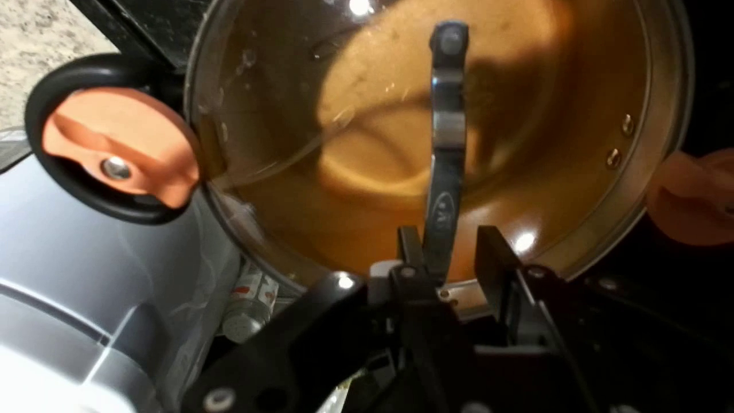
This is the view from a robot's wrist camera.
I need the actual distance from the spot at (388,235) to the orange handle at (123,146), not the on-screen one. 5.6 in
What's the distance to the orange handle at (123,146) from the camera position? 7.0 in
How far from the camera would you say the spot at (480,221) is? 10.1 in
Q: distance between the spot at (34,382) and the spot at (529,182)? 11.7 in
